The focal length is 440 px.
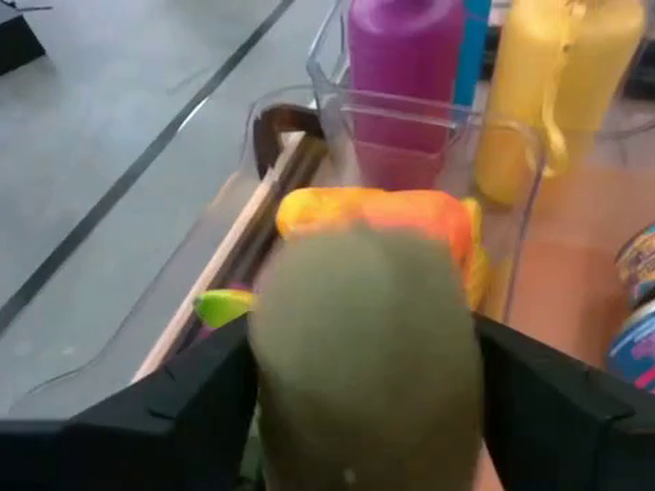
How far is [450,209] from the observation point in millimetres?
212

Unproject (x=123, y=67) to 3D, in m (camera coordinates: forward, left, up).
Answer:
(2.328, 1.086, 0.946)

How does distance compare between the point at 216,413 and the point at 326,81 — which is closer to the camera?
the point at 216,413

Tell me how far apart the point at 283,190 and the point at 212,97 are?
6.232ft

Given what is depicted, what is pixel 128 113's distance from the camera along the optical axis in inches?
80.88

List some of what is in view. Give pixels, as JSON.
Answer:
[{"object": "glossy orange toy fruit", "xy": [375, 216]}]

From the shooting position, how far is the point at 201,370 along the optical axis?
7.2cm

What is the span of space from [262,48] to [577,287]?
7.672 feet

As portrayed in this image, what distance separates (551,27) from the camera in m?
0.235

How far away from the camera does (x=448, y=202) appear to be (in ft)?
0.701

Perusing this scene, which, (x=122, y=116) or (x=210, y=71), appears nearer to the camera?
(x=122, y=116)

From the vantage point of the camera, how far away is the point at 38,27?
8.866 ft

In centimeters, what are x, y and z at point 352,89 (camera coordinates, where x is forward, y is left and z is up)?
(27.4, -1.5, 9.6)

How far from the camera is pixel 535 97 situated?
26.2 centimetres

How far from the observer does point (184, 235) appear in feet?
5.046

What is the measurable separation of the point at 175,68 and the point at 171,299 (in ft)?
7.505

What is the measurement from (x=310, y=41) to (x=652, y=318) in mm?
2382

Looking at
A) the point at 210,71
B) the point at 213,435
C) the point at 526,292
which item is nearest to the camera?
the point at 213,435
